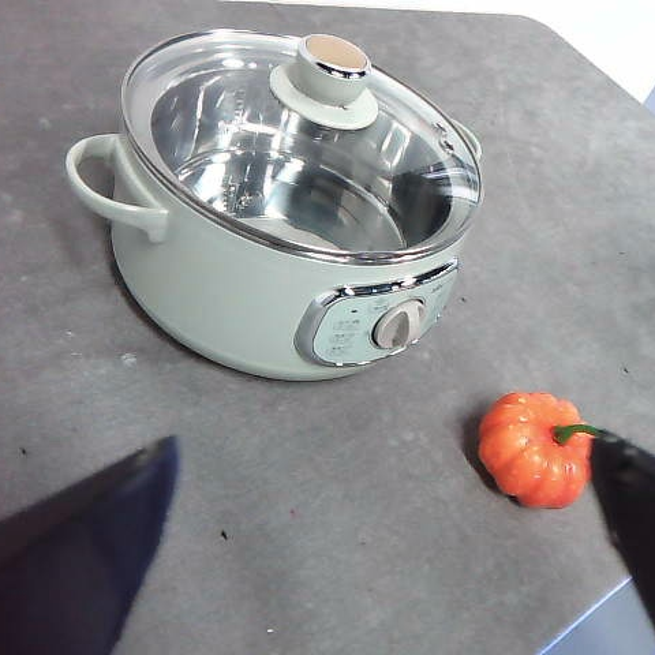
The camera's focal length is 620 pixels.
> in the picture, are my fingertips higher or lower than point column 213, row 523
higher
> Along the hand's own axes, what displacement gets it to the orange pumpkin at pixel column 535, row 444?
right 0.100 metres, down 0.148 metres, forward 0.249 metres
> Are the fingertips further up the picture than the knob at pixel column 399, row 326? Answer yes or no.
no
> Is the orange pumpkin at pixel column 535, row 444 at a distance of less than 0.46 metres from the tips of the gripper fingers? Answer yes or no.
yes
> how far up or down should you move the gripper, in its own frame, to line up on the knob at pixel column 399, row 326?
down 0.067 metres
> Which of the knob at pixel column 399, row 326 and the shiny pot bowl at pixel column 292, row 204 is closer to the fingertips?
the knob
